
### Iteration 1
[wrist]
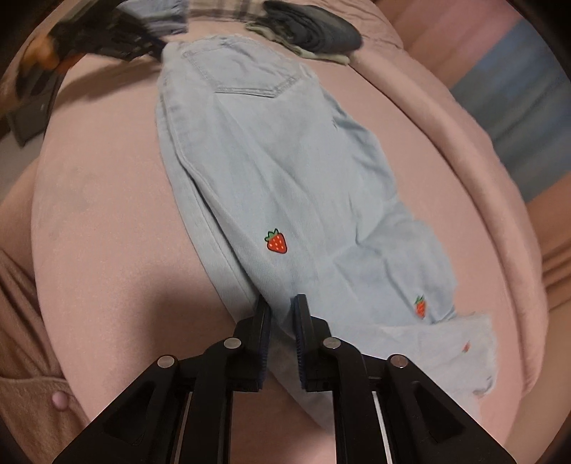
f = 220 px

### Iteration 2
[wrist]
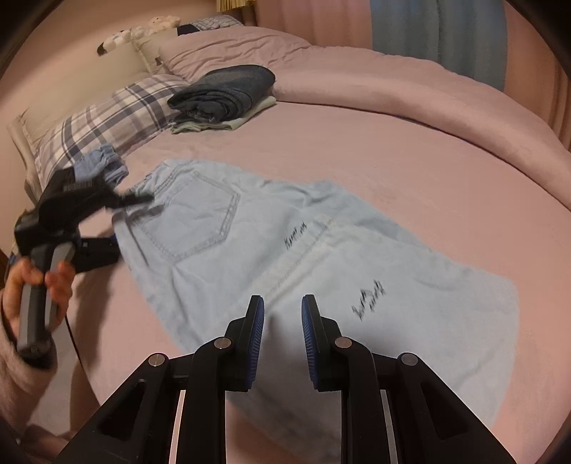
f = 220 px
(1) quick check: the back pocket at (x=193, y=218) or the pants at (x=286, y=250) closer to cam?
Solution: the pants
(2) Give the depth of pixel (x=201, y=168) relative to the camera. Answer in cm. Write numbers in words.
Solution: twenty-six centimetres
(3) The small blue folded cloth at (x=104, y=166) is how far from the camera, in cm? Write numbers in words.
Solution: thirty-four centimetres
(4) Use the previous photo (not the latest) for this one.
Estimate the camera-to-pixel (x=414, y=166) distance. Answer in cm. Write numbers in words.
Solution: twenty-seven centimetres
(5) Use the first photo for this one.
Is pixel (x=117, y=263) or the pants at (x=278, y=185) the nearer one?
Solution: pixel (x=117, y=263)
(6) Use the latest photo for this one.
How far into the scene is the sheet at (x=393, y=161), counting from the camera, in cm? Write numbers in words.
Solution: twenty-seven centimetres
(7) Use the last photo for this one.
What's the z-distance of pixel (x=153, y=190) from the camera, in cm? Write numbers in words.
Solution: twenty-six centimetres
